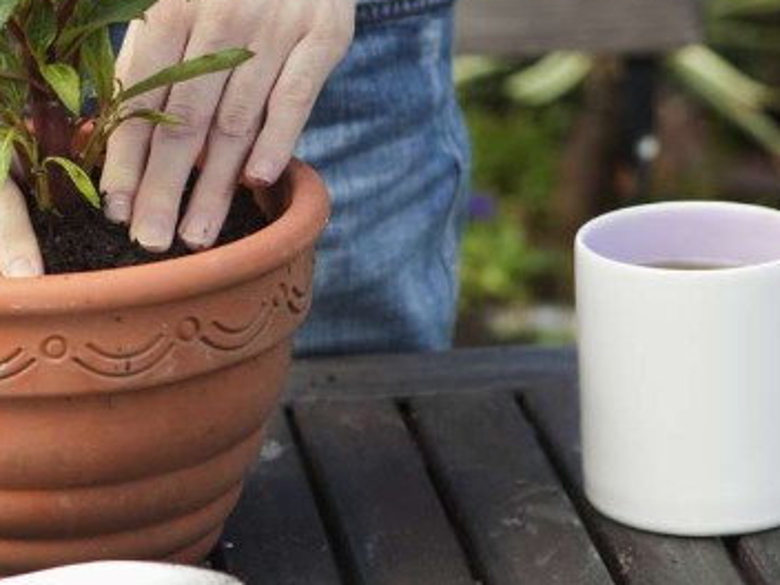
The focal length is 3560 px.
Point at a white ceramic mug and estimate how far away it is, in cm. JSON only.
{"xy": [710, 366], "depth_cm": 120.2}
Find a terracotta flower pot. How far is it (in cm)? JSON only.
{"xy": [45, 393], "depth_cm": 112.5}
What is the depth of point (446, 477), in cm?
127.0
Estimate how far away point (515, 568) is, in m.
1.20
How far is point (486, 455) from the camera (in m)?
1.29
